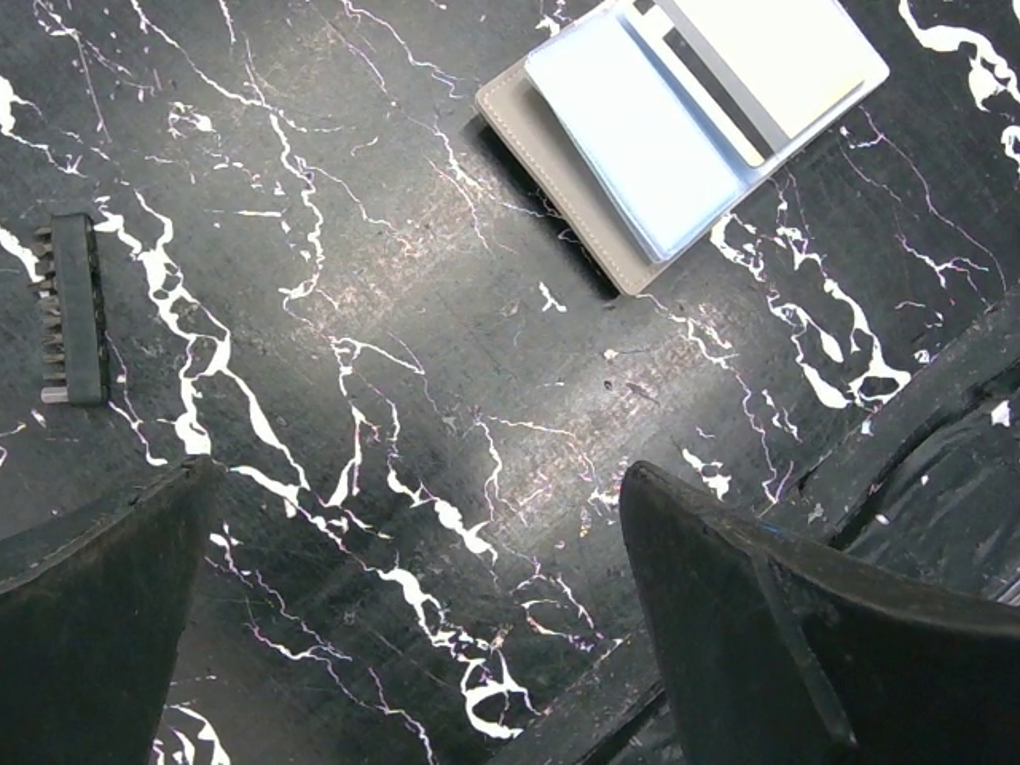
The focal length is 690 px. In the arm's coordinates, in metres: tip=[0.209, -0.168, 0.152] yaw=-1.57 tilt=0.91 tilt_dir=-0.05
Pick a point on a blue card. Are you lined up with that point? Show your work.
Blue card: at (636, 128)
Where the gripper would land if it went straight down: (396, 441)
Offset right in the image ≈ 0.098 m
Offset up in the image ≈ 0.130 m
Image right, in the arm's axes = (cos(yaw), sin(yaw)) = (cos(-1.57), sin(-1.57)) = (0.001, -1.000)
Image up, in the arm's axes = (-sin(yaw), cos(yaw)) = (1.000, 0.001)
Move = offset right × image right + offset up × image up = 0.098 × (0.001, -1.000) + 0.130 × (1.000, 0.001) = (0.130, -0.098) m
Target = tip + move = (0.209, -0.168) + (0.130, -0.098) = (0.339, -0.266) m
Distance to move = √(0.130² + (-0.098)²) = 0.163 m
Lined up (within 0.02 m)? 0.163 ≥ 0.02, so no
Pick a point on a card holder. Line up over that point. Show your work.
Card holder: at (568, 200)
Where the gripper would land if it went straight down: (396, 441)
Offset right in the image ≈ 0.069 m
Offset up in the image ≈ 0.099 m
Image right, in the arm's axes = (cos(yaw), sin(yaw)) = (cos(-1.57), sin(-1.57)) = (0.001, -1.000)
Image up, in the arm's axes = (-sin(yaw), cos(yaw)) = (1.000, 0.001)
Move = offset right × image right + offset up × image up = 0.069 × (0.001, -1.000) + 0.099 × (1.000, 0.001) = (0.099, -0.069) m
Target = tip + move = (0.209, -0.168) + (0.099, -0.069) = (0.308, -0.237) m
Distance to move = √(0.099² + (-0.069)²) = 0.121 m
Lined up before the move (within 0.02 m)? 0.121 ≥ 0.02, so no
